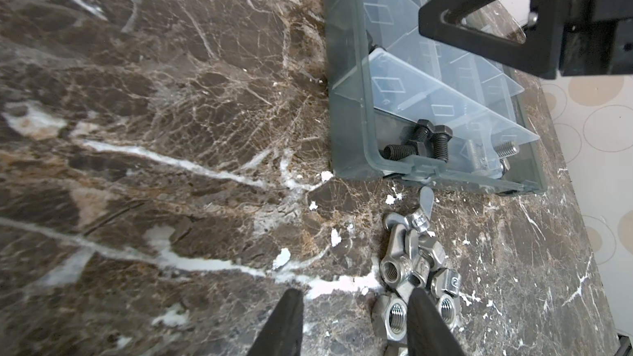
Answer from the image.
Is the silver hex nut at (388, 316) left or right of the robot hand?
Answer:
Right.
